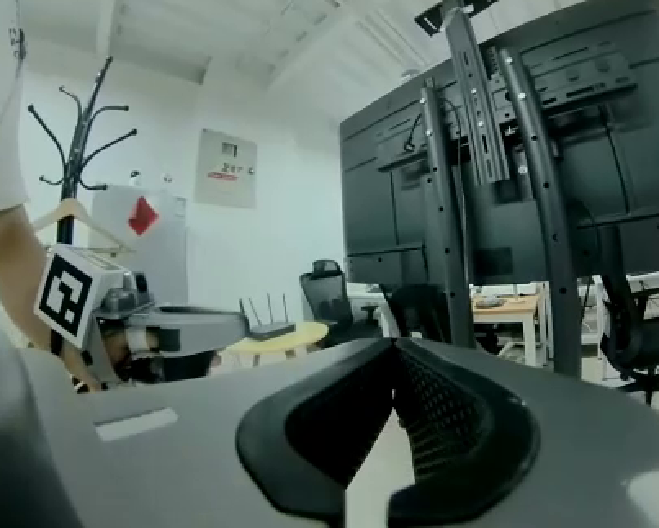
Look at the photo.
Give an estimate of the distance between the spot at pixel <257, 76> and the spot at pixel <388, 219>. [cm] 219.0 cm
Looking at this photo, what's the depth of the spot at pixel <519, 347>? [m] 1.576 m
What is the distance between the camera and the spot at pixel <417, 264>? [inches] 26.1 in
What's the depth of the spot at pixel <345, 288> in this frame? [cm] 249.6 cm
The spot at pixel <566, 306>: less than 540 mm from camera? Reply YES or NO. YES
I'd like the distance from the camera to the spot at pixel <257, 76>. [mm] 1961 mm
